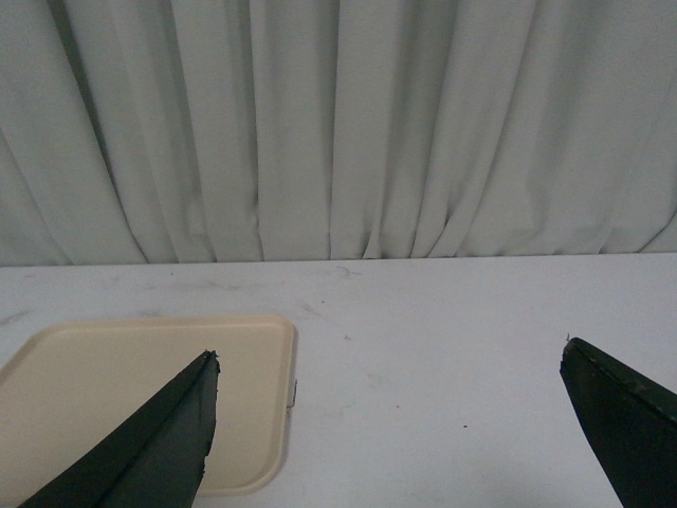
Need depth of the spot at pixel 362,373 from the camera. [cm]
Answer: Close to 44.8 cm.
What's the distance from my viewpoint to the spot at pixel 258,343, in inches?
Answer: The spot at pixel 258,343 sits about 19.1 in away.
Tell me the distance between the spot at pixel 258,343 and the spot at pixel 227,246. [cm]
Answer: Roughly 19.2 cm in a straight line.
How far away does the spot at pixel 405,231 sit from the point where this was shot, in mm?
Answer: Looks like 610 mm.
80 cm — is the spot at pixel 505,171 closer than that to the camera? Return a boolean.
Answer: True
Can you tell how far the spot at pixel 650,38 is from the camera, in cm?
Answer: It's 45.4 cm away.
